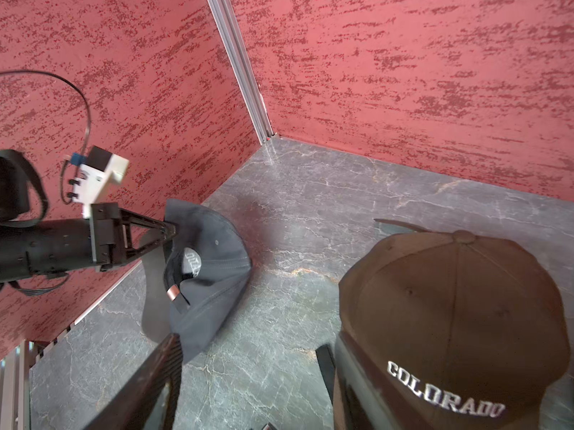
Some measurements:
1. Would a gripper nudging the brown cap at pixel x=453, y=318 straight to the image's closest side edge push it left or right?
Right
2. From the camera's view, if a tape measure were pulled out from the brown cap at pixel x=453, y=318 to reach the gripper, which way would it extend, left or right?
Left
